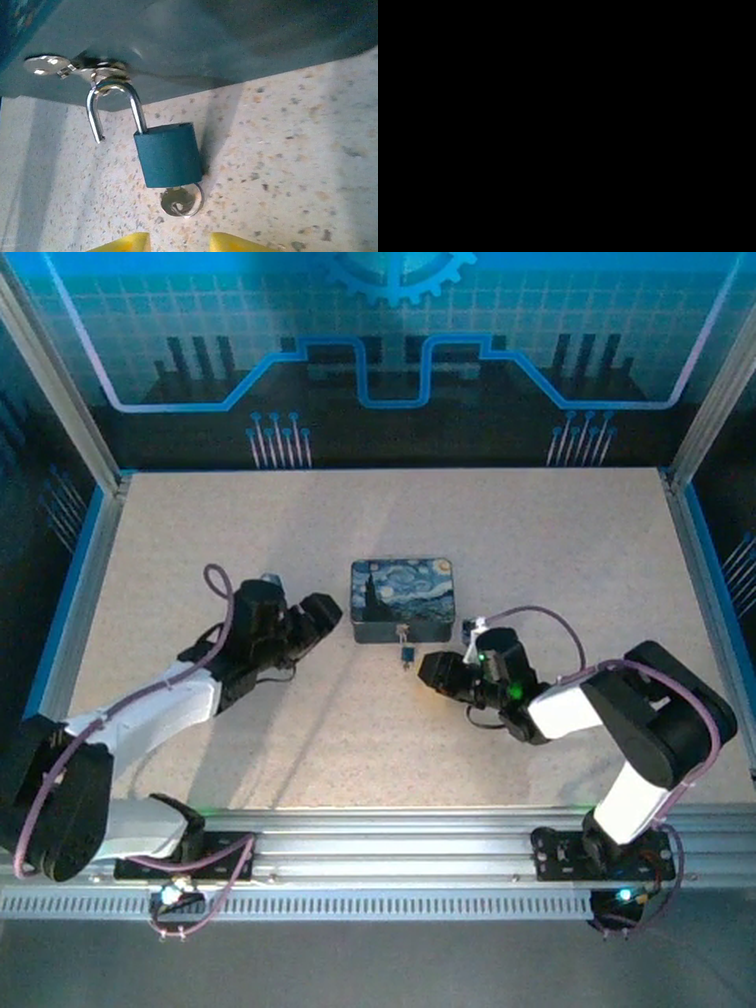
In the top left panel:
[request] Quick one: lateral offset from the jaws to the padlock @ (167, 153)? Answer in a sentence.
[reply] The left/right displacement of the padlock @ (167, 153) relative to the tool tip is 0.2 in left.
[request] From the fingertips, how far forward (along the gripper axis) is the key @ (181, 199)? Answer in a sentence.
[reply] The fingertips would come level with the key @ (181, 199) after a forward move of 1.4 in.
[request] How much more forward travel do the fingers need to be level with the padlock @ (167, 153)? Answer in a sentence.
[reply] Ignoring sideways offset, the padlock @ (167, 153) is ahead of the fingertips along the gripper's axis by 1.3 in.
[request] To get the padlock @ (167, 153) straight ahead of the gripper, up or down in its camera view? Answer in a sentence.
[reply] To point right at the padlock @ (167, 153), the image-frame shift for the gripper is up.
